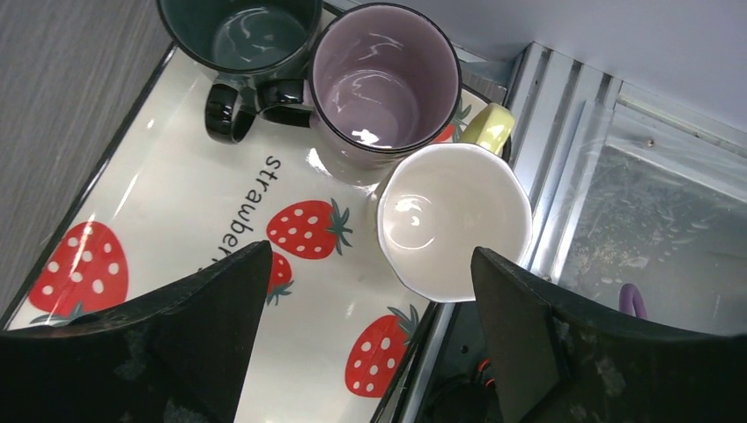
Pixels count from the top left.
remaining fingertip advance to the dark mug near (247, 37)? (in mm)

204

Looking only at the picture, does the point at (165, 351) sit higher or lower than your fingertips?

lower

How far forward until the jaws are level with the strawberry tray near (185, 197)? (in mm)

108

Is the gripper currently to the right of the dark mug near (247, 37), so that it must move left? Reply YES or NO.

YES

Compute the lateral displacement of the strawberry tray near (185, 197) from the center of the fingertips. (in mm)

left: 141

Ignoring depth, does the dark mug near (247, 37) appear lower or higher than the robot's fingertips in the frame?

higher

